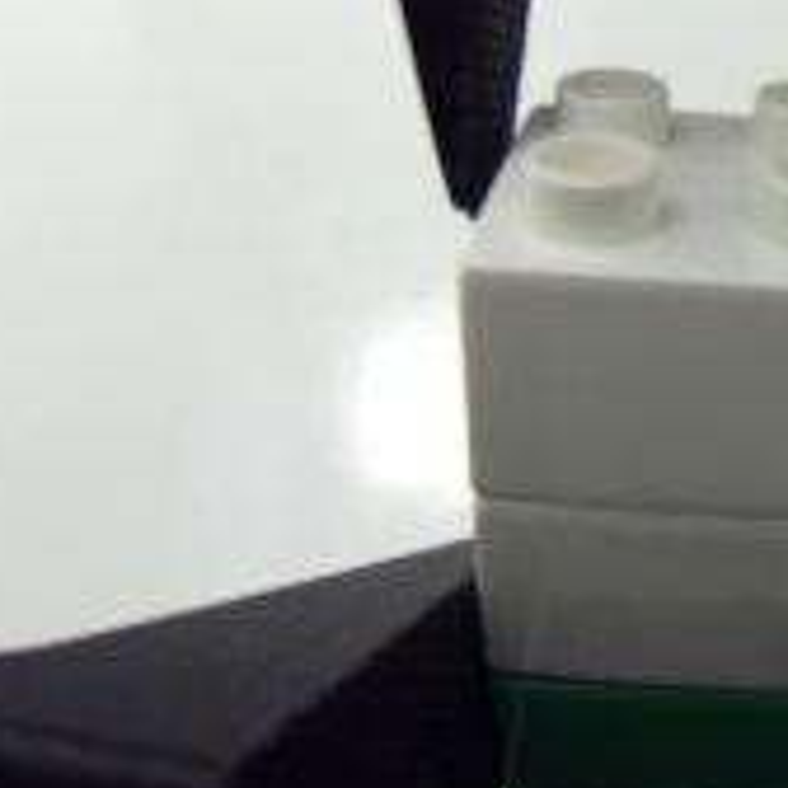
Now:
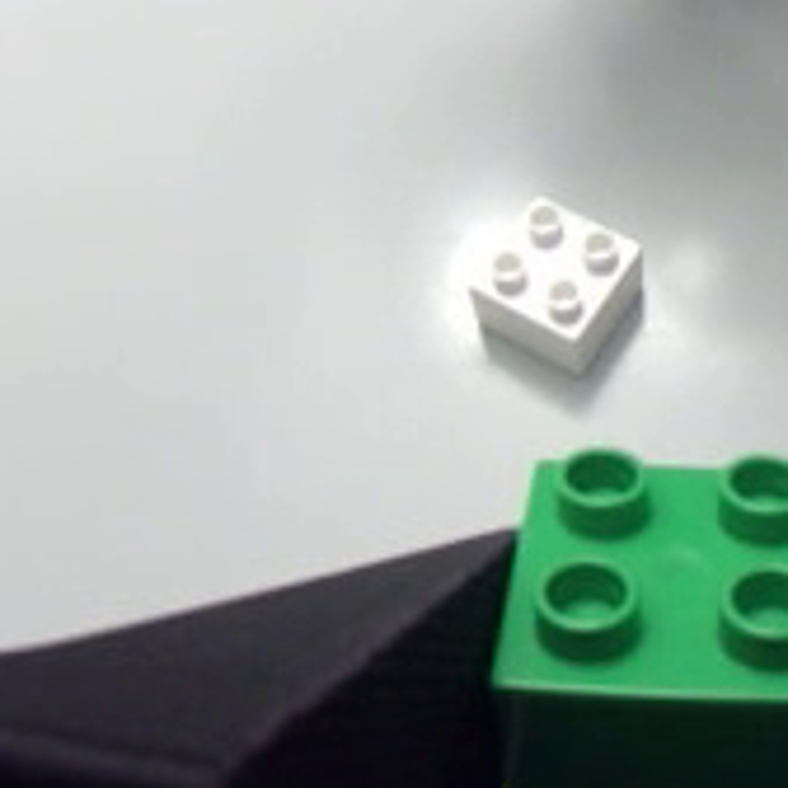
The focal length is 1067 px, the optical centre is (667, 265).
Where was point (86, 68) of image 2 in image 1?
out of view
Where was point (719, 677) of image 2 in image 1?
moved
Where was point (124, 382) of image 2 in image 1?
[43, 624]
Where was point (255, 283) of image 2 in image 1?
[162, 525]
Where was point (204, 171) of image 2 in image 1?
[104, 404]
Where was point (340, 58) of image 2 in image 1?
[231, 282]
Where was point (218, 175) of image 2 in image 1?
[118, 409]
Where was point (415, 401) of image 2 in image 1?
hidden
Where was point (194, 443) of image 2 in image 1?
hidden
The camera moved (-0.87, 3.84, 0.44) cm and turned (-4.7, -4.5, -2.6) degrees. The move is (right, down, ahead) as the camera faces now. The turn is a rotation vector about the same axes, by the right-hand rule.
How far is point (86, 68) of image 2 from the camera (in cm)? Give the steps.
In image 1: out of view, so can't triangulate
Estimated depth ≈ 32.1 cm
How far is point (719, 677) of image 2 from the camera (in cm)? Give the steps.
In image 1: it moved, so can't triangulate
Estimated depth ≈ 8.5 cm
